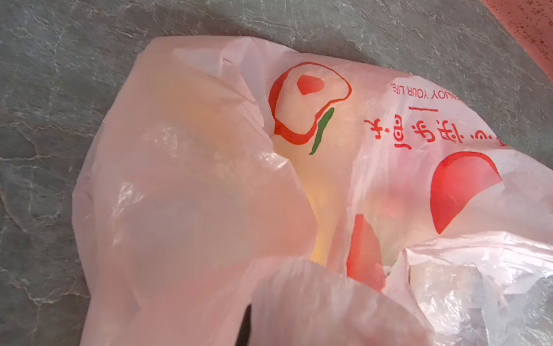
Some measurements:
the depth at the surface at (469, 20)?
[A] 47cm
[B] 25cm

[A] 47cm

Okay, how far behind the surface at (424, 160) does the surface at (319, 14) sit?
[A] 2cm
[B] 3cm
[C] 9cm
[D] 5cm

[C] 9cm

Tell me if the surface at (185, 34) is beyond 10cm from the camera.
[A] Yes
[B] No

[A] Yes

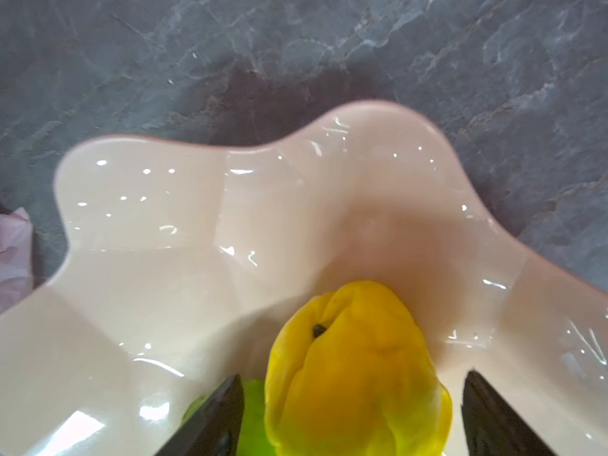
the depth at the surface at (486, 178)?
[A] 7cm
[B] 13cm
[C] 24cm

[B] 13cm

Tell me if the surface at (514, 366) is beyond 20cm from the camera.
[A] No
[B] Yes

[A] No

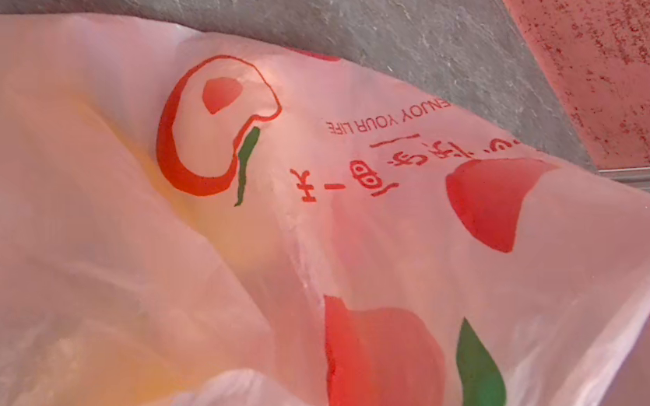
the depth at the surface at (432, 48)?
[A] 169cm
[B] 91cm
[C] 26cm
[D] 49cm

[D] 49cm

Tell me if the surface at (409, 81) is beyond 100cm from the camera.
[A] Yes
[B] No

[B] No

